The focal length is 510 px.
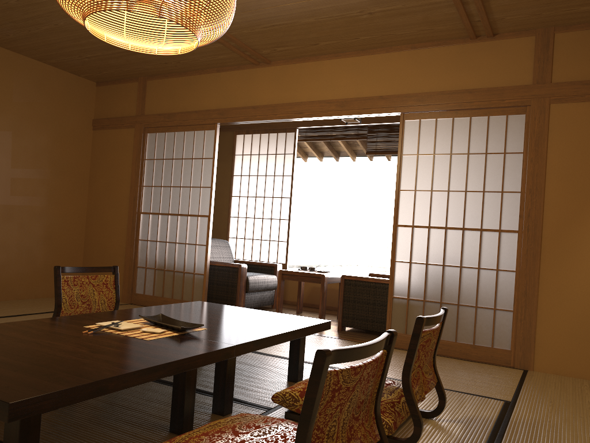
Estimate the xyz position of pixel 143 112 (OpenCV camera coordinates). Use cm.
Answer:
(-166, -131, 561)

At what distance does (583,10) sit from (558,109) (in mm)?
659

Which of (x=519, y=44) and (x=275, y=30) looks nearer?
(x=519, y=44)

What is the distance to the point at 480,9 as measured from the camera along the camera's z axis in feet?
11.5

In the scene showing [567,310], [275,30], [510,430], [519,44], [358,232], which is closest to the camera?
[510,430]

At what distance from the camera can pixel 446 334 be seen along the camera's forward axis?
646 centimetres

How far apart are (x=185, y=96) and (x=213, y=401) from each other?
12.5 ft

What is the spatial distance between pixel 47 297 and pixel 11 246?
709mm

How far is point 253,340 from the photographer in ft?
7.56

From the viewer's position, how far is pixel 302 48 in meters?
4.47

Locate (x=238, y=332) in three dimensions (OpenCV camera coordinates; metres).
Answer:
(-0.27, 0.48, 2.46)

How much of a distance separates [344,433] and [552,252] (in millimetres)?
2819

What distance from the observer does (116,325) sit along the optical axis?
234 centimetres

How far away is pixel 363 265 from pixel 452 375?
8.49 metres

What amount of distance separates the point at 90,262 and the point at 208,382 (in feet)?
12.0

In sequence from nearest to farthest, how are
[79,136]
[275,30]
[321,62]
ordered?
1. [275,30]
2. [321,62]
3. [79,136]

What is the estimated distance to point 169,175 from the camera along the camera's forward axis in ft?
29.8

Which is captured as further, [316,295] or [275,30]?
[316,295]

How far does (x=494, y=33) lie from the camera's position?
3.91m

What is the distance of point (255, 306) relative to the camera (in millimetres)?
5638

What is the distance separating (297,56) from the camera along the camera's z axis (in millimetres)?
4681

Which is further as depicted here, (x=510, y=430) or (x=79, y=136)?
(x=79, y=136)

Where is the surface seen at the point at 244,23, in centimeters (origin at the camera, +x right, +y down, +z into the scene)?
(-40, -165, 404)
